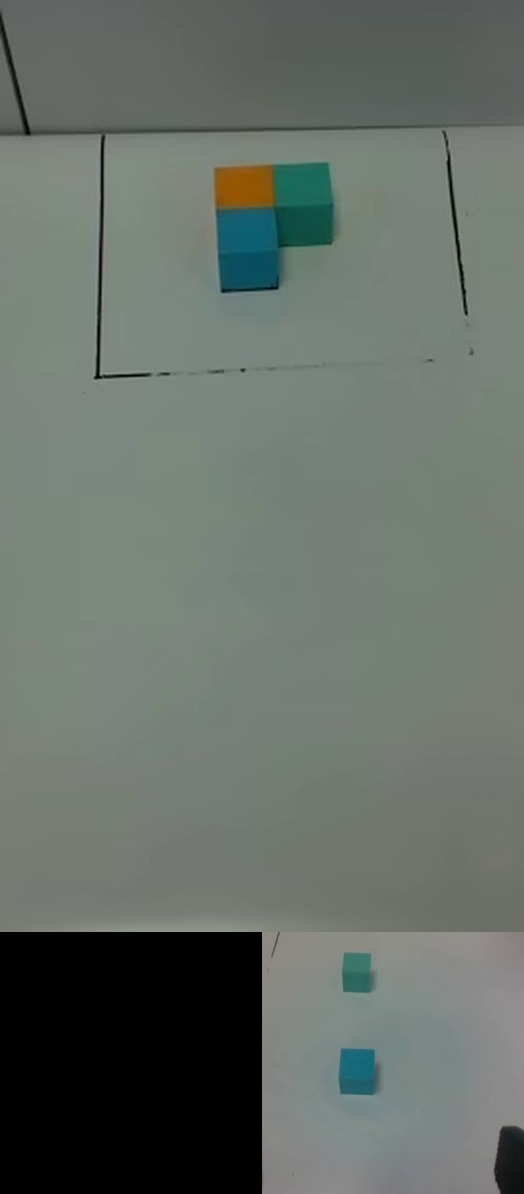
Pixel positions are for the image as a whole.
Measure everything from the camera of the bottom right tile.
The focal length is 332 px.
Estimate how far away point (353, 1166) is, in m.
0.35
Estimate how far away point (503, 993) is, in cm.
51.3
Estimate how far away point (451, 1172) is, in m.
0.35
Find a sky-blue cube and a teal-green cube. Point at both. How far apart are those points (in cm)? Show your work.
Sky-blue cube: at (357, 1071), depth ≈ 37.5 cm
Teal-green cube: at (357, 972), depth ≈ 47.5 cm
Gap in the image plane ≈ 13.9 cm
Depth gap = 47.5 - 37.5 = 10.0 cm
Total distance = √(gap in the image plane² + depth gap²) = √(13.9² + 10.0²) = 17.1 cm
